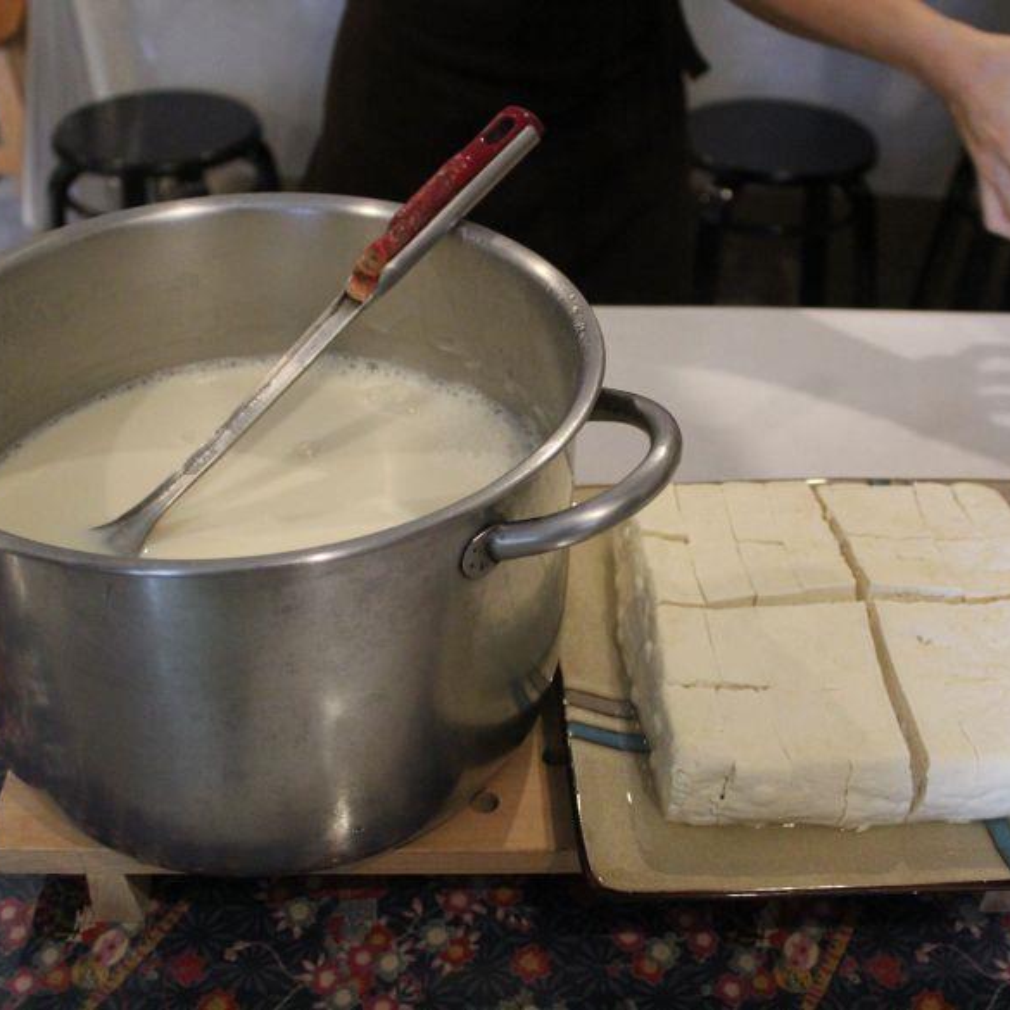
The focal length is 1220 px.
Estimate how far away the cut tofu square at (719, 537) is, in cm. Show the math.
Endpoints: (696, 484), (730, 605)
Real span ≈ 9.4 cm
Span in the image = √((730 - 696)² + (605 - 484)²) = 126 px
Distance from the camera = focal length × real span / span in the image = 1220 × 9.4 / 126 = 91.0 cm
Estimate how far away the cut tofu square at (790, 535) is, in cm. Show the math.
Endpoints: (725, 484), (855, 597)
Real span ≈ 13.1 cm
Span in the image = √((855 - 725)² + (597 - 484)²) = 172 px
Distance from the camera = focal length × real span / span in the image = 1220 × 13.1 / 172 = 92.9 cm
